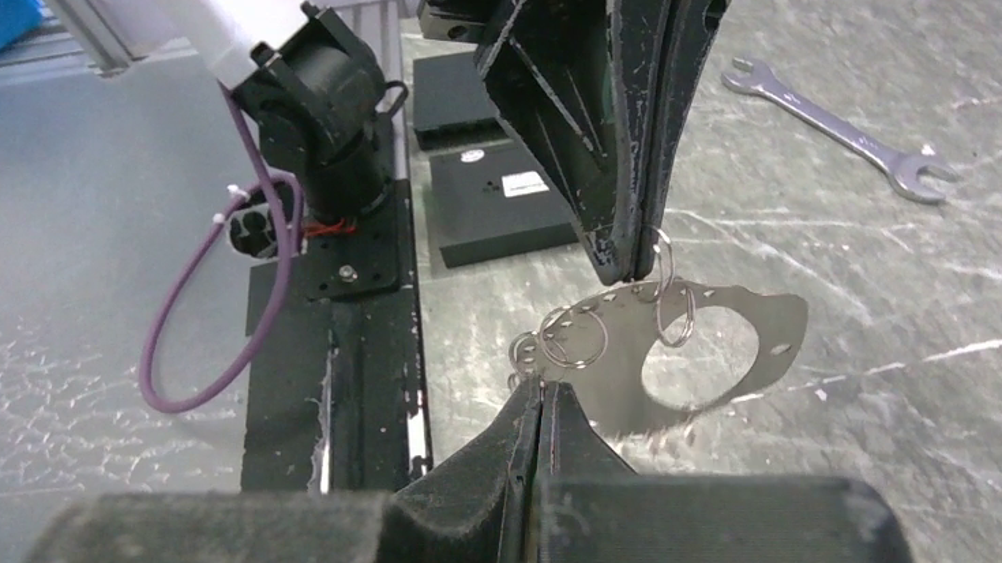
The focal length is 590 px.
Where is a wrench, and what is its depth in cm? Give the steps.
Position in the image: (750, 81)
Endpoints: (731, 72), (919, 176)
Size in pixels = √((919 - 731)² + (176 - 72)²) = 215 px
Actual size ≈ 19.0 cm
Distance from the camera = focal length × actual size / size in pixels = 590 × 19.0 / 215 = 52.1 cm
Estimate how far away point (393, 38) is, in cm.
61.5
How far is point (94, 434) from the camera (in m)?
0.393
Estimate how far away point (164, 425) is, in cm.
39.4
